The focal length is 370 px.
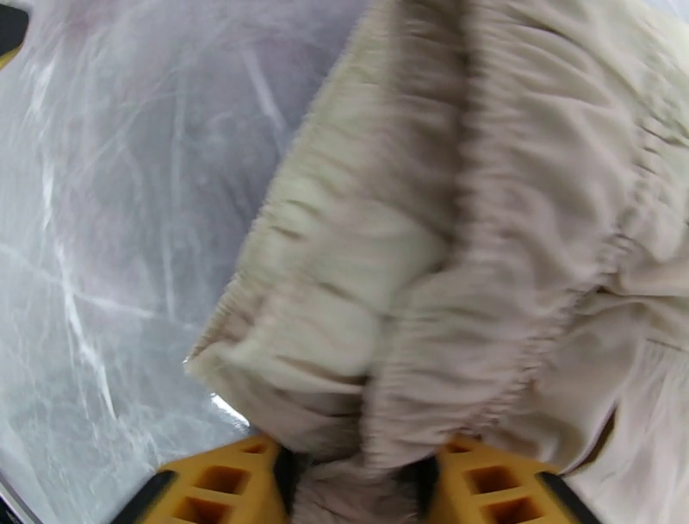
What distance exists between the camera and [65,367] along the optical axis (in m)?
0.101

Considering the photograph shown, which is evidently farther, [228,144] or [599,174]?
[228,144]

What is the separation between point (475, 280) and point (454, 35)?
0.197ft

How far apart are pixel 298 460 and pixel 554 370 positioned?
7.4 cm

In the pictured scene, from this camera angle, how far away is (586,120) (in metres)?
0.068

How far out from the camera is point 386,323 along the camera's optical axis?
75 mm

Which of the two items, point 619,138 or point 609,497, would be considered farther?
point 609,497

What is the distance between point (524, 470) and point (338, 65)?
11.8 cm

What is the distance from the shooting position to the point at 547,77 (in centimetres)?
6.8

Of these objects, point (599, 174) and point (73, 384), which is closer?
point (599, 174)

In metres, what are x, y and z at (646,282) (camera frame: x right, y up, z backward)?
(0.086, -0.005, -0.080)

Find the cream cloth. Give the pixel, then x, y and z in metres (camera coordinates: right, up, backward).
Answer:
(449, 225), at (0.020, 0.008, -0.074)

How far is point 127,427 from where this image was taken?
102 mm

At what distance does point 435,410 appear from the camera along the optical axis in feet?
0.245

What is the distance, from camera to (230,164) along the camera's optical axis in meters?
0.099

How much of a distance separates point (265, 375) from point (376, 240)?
0.125ft

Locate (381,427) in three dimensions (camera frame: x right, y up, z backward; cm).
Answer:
(0.6, -3.6, -7.4)

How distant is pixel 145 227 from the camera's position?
99 millimetres
